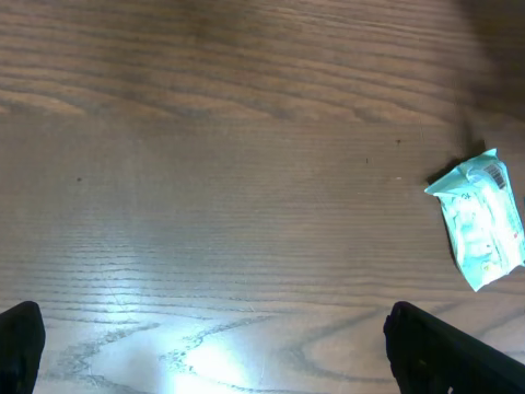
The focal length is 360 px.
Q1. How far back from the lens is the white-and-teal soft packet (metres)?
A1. Approximately 0.329 m.

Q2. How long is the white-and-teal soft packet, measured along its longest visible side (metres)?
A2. Approximately 0.117 m.

